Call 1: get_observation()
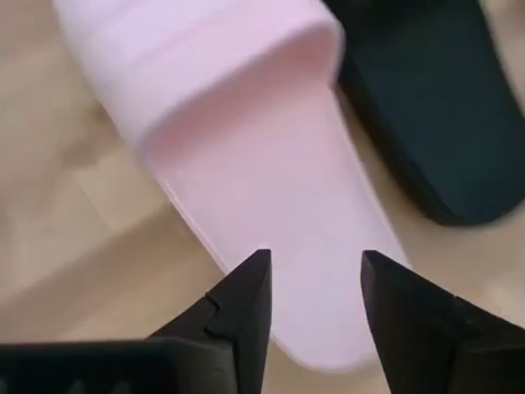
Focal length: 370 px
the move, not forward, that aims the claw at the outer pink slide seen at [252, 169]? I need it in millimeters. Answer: 28 millimeters left; 11 millimeters up
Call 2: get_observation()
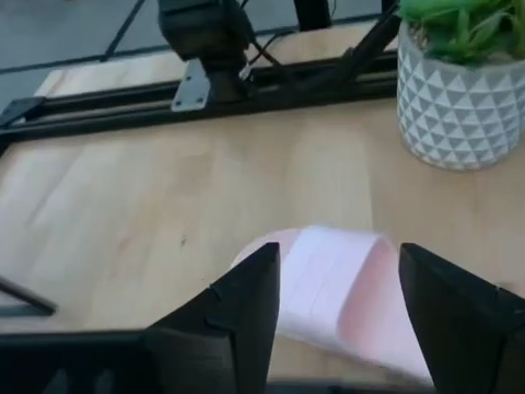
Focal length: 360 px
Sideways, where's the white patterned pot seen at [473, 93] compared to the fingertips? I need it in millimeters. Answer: 121 millimeters right
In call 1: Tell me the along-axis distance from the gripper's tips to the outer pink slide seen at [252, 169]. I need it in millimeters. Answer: roughly 79 millimeters
